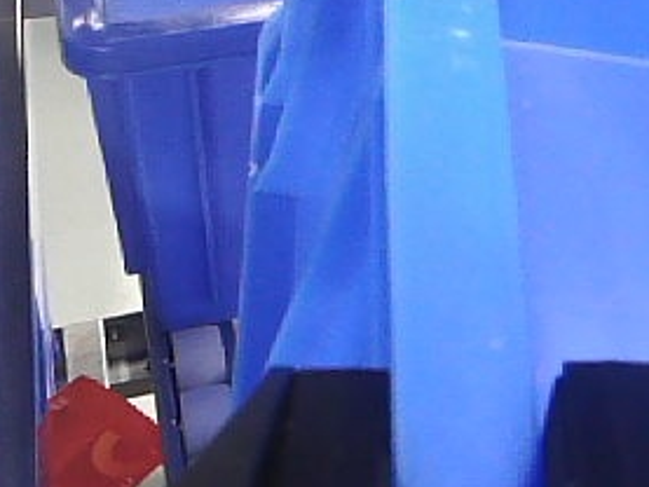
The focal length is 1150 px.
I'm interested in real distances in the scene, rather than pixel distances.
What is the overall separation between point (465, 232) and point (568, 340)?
0.18 meters

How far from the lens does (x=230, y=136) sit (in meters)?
0.49

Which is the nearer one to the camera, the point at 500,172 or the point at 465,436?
the point at 465,436

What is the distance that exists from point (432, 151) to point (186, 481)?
0.06m

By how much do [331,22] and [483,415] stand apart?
0.14 m

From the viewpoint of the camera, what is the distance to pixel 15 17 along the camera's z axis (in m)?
0.75

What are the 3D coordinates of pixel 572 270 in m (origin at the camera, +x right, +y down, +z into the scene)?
(0.068, 0.008, 0.317)

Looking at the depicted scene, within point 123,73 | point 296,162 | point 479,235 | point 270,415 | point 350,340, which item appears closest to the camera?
point 270,415

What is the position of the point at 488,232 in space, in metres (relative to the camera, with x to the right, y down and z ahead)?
(0.019, -0.001, 0.133)

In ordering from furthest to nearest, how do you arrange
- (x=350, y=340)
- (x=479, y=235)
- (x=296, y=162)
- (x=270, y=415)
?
(x=296, y=162)
(x=350, y=340)
(x=479, y=235)
(x=270, y=415)

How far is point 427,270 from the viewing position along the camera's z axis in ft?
0.42

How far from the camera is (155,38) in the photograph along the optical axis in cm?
44.1

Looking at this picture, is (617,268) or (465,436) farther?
(617,268)

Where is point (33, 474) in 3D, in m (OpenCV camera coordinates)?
(-0.117, 0.093, 0.510)

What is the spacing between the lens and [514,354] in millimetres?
118

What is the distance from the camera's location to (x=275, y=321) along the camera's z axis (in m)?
0.27

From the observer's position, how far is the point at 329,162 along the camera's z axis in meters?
0.25

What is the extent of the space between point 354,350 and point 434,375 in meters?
0.08

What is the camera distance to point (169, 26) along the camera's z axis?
443mm

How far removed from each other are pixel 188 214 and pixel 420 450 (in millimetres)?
427

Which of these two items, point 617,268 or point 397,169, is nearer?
point 397,169

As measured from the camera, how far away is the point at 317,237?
23.0cm

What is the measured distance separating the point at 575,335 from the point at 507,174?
17.6 cm
